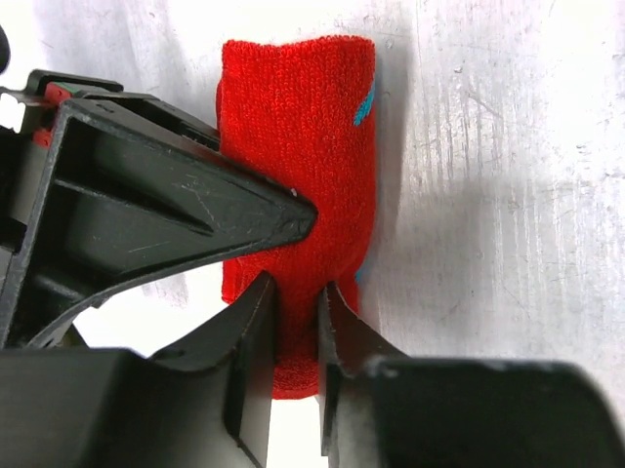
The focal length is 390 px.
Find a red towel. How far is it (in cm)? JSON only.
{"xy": [296, 101], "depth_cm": 12.1}
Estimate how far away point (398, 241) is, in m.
0.153
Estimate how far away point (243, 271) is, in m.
0.144
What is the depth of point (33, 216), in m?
0.117
